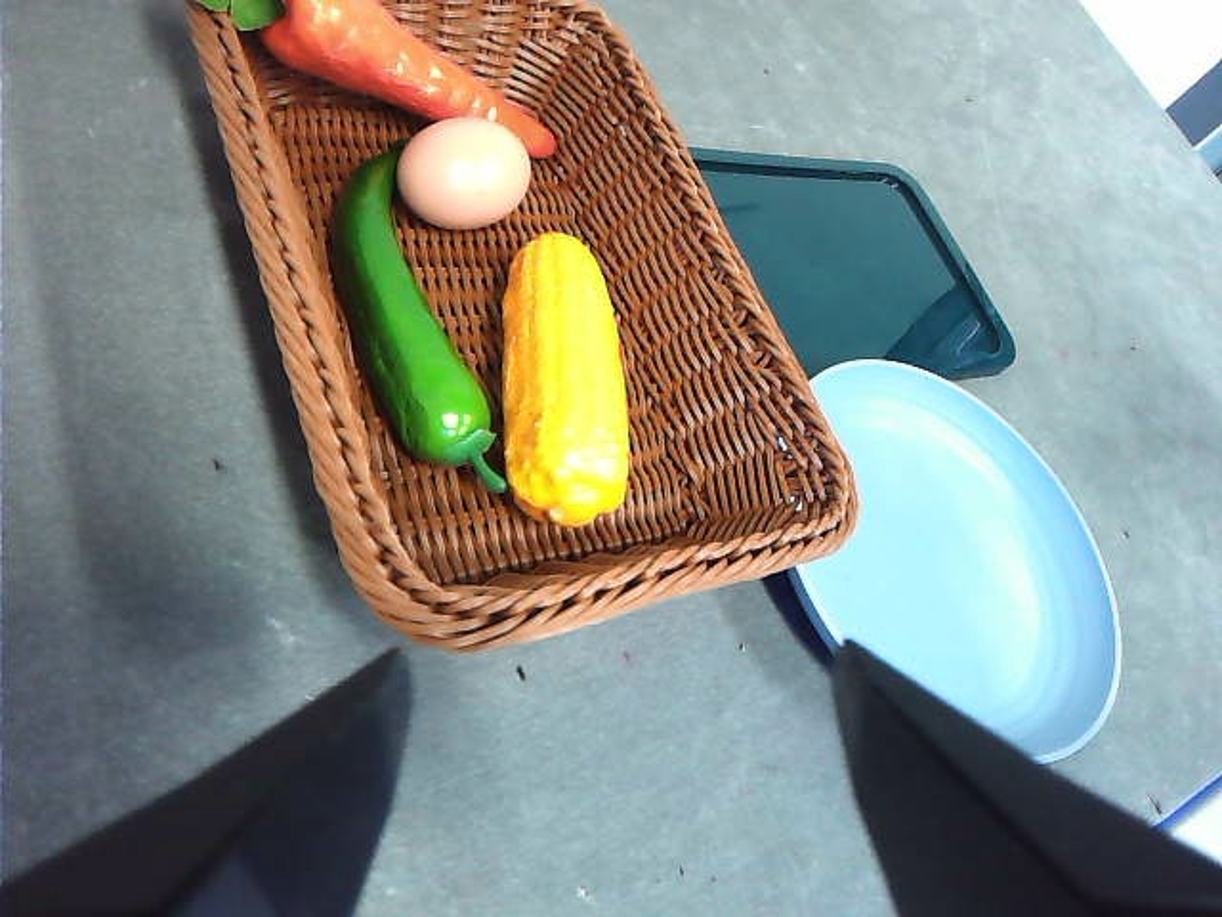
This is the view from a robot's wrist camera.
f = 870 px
[INFO] distant one of the brown wicker basket located at (x=739, y=488), the yellow corn located at (x=566, y=400): the brown wicker basket
[INFO] width (the yellow corn located at (x=566, y=400)): 4.4 centimeters
[INFO] closer to camera (the plate located at (x=969, y=577) vs the green vegetable located at (x=434, y=402)): the green vegetable
